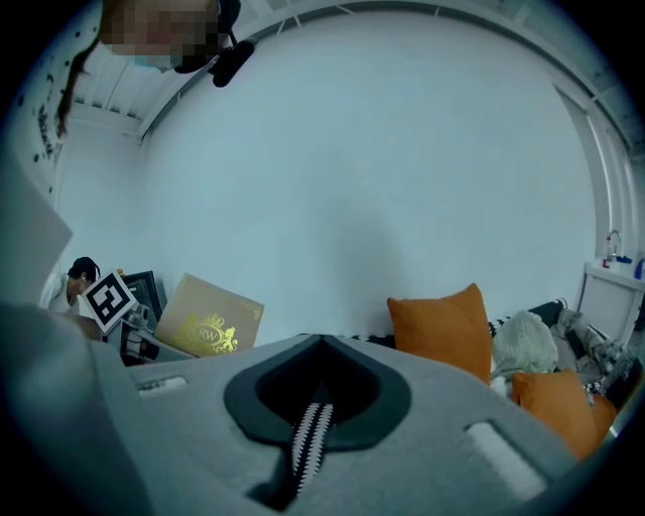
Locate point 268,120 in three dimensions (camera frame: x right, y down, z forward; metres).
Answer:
(-0.274, -0.659, 0.556)

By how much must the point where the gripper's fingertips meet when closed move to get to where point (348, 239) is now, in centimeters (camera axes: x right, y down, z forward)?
(9.1, -11.8, 44.6)

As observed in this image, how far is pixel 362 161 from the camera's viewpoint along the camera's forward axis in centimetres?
50.2

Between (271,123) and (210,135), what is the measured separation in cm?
47.9

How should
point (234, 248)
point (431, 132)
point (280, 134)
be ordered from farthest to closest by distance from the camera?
point (234, 248), point (280, 134), point (431, 132)

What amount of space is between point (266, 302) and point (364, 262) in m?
0.475

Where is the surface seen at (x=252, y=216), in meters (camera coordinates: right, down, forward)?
(-0.329, -0.185, 0.632)

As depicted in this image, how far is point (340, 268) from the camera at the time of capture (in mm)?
571

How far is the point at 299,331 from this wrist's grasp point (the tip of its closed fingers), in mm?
612

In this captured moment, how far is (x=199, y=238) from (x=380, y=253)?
0.964m

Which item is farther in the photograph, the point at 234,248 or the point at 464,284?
the point at 234,248

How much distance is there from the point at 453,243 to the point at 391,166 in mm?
361

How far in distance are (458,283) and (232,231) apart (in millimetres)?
1009

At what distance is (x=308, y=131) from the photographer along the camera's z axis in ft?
1.728

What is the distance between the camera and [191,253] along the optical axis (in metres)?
0.761

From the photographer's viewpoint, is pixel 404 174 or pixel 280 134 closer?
pixel 404 174

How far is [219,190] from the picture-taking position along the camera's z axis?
2.171 feet

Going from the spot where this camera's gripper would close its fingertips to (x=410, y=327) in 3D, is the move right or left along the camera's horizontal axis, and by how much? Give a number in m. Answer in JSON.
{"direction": "right", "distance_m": 0.254}

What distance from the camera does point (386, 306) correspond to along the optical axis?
544 mm

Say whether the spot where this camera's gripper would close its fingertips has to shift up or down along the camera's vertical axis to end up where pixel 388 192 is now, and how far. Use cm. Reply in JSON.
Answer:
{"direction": "up", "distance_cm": 28.3}

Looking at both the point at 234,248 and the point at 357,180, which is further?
the point at 234,248

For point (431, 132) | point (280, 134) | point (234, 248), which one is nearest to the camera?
point (431, 132)

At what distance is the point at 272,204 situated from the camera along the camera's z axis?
603mm

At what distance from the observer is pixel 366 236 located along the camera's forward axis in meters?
0.535

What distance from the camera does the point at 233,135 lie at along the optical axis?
60.7 cm

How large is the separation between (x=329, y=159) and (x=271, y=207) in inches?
11.96

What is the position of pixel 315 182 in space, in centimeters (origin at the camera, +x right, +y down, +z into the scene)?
(-3.7, -28.8, 55.2)
